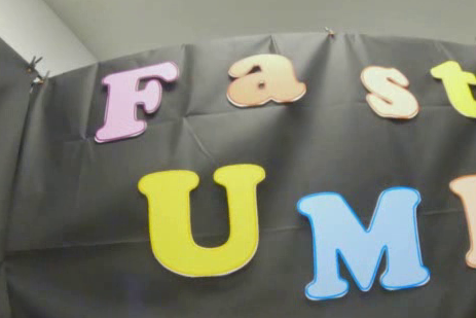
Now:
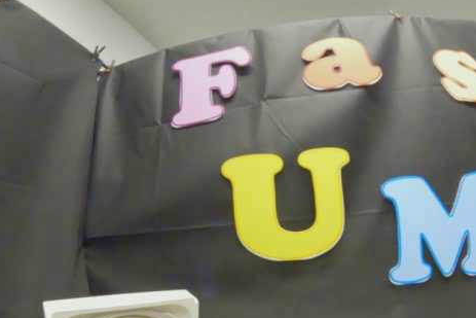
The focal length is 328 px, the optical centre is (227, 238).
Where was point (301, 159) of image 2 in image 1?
[217, 175]
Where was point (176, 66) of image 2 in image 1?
[106, 80]
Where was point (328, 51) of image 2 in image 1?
[255, 68]
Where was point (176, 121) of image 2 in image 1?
[99, 136]
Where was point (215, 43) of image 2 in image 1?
[146, 58]
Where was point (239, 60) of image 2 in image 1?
[166, 75]
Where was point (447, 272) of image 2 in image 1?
[365, 287]
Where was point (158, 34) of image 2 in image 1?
[100, 46]
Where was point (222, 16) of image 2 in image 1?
[162, 30]
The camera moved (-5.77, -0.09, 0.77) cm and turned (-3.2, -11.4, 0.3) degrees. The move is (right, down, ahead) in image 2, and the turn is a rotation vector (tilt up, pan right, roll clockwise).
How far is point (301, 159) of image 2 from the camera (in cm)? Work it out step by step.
Match in image 1: (217, 175)
Lens distortion: too large to triangulate
Depth by eye: about 88.6 cm
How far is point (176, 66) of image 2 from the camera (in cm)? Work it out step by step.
Match in image 1: (106, 80)
Lens distortion: too large to triangulate
Depth by eye: about 110.6 cm
